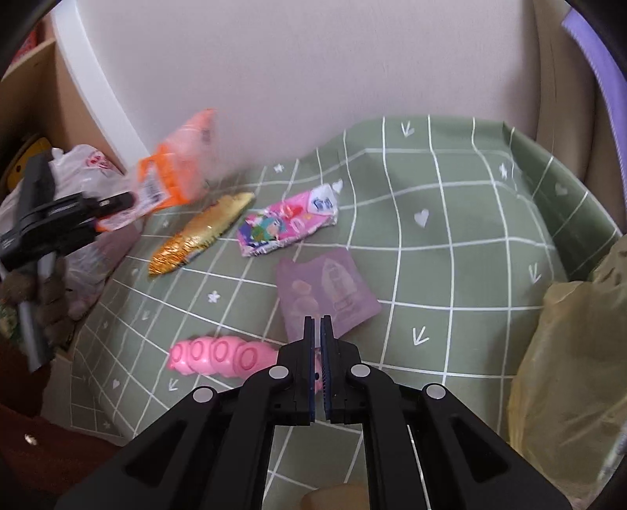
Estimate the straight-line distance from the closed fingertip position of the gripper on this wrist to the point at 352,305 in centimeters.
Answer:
5.3

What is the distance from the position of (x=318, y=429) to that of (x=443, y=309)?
0.12 meters

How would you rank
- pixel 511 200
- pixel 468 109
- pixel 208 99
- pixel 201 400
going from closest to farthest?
pixel 201 400 → pixel 511 200 → pixel 468 109 → pixel 208 99

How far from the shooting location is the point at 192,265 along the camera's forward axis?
0.26m

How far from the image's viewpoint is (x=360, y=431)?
0.411 ft

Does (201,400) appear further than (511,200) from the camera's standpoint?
No

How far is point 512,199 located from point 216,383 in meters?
0.28

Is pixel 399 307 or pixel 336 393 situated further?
pixel 399 307

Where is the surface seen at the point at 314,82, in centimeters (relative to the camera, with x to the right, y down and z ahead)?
(0.1, -20.2, 21.6)

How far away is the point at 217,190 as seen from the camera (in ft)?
1.15

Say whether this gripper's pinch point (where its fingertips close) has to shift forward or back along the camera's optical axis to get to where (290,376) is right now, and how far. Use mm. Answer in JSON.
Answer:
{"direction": "back", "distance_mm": 55}

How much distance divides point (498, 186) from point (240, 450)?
0.22m

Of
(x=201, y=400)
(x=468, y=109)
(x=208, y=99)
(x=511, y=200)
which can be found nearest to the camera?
(x=201, y=400)

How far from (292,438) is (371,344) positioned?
0.09 metres

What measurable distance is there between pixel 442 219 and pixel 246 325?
0.599ft

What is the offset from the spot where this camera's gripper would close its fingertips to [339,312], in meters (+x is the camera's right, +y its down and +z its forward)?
(0.017, -0.001, 0.044)

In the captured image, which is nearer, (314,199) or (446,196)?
(446,196)

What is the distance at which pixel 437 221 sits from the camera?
0.565ft

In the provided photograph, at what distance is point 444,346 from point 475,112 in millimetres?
241

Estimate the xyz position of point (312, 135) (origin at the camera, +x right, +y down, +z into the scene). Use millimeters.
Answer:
(-1, -161, 278)

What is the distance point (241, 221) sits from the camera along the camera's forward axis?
0.28 meters

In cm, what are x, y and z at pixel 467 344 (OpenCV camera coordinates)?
(10.8, 5.7, 13.8)

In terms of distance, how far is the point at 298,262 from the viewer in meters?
0.22

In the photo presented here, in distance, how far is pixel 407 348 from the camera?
0.15 m

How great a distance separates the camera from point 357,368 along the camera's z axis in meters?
0.08

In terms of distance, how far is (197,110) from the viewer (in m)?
0.27

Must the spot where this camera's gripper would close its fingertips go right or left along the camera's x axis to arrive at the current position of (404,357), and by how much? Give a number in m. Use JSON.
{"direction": "right", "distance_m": 0.061}
